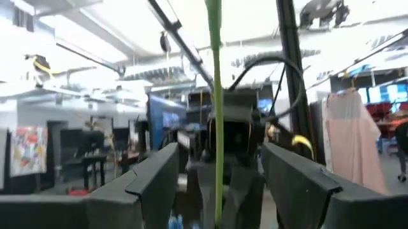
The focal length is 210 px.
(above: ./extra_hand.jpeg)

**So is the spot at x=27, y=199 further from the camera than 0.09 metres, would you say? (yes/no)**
No

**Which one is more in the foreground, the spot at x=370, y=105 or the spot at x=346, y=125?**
The spot at x=346, y=125 is nearer.

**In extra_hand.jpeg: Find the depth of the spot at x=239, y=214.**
It's about 0.17 metres away.

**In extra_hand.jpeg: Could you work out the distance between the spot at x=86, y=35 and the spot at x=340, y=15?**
Roughly 4.08 metres.

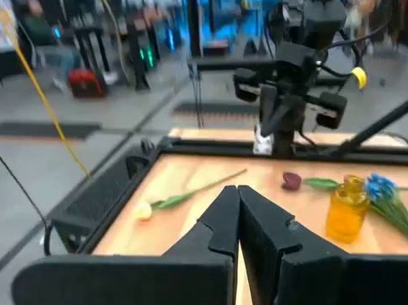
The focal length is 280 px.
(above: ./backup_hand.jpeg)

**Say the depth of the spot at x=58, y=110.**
Maybe 3.86 metres.

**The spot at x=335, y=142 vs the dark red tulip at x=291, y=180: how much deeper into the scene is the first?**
Estimated 0.16 metres.

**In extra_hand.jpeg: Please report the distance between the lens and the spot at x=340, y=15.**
Somewhere near 3.10 metres.

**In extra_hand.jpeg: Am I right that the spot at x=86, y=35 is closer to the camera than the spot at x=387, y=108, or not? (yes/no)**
Yes

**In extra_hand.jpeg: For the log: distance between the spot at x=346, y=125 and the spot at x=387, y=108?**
Looks like 1.67 metres.

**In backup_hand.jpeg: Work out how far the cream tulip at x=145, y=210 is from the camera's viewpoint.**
I'd estimate 0.60 metres.

